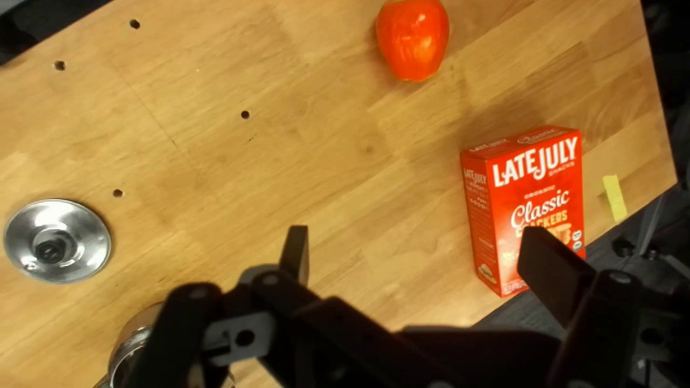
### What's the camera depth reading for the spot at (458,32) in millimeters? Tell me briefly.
Around 470 millimeters.

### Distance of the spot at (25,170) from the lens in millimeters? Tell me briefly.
Looks like 393 millimeters.

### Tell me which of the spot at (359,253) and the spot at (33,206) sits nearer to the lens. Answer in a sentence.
The spot at (33,206) is nearer the lens.

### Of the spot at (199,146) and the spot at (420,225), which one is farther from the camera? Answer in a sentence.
The spot at (420,225) is farther.

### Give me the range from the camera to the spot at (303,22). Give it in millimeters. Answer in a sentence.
That's 421 millimeters.

